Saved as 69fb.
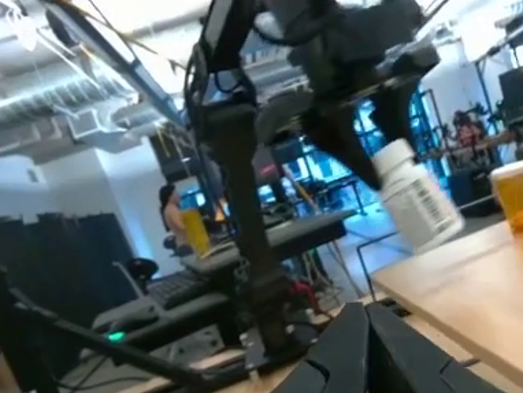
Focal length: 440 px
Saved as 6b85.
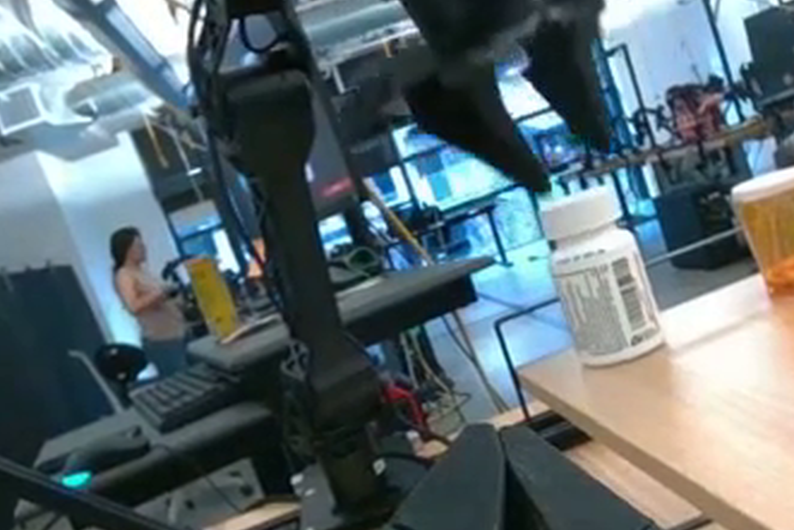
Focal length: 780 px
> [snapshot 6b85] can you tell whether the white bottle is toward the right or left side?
Right.
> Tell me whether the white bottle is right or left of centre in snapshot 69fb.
Right.
